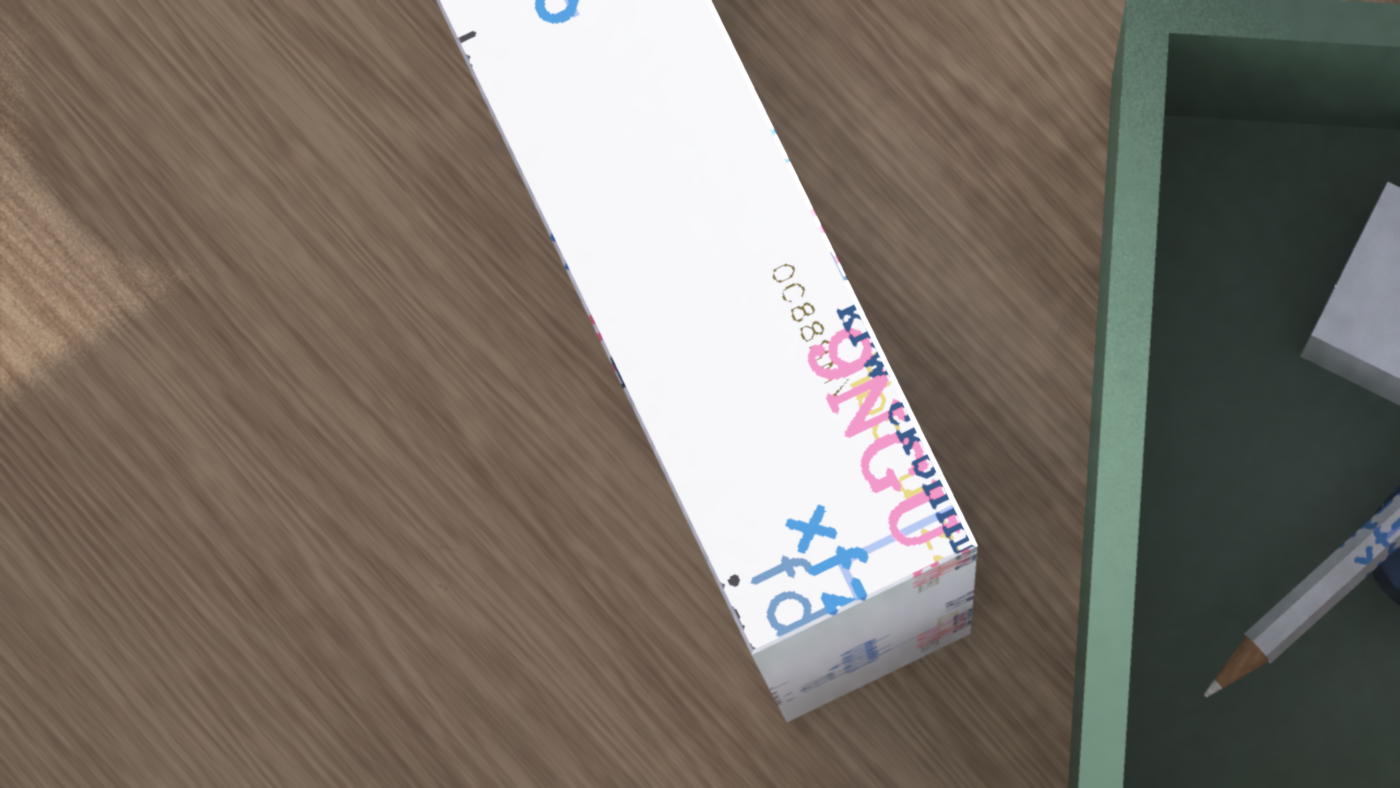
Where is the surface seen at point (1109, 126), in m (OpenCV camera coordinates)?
(0.107, -0.070, 1.396)

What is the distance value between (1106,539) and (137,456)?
28.0 cm

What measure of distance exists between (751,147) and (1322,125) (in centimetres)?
29.9

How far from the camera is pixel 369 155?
1.412m

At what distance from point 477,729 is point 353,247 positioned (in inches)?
5.17

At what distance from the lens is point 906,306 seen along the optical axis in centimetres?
140.1

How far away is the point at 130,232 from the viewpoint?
1412mm

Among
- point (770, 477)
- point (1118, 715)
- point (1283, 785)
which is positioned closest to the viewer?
point (770, 477)

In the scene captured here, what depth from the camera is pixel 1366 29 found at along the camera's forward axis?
1.283m

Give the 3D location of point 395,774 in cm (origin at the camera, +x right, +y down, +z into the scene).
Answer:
(-7.9, 9.9, 139.2)

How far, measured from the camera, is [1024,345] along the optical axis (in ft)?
4.587

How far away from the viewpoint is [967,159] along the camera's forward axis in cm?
140.4

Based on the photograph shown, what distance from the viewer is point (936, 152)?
4.610 feet

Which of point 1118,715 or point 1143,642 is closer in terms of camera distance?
point 1118,715

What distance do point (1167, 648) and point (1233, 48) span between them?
6.80 inches

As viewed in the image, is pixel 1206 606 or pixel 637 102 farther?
pixel 1206 606

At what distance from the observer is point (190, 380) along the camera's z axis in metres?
1.407

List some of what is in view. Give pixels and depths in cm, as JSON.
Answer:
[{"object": "box", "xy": [730, 333], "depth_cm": 113.7}]
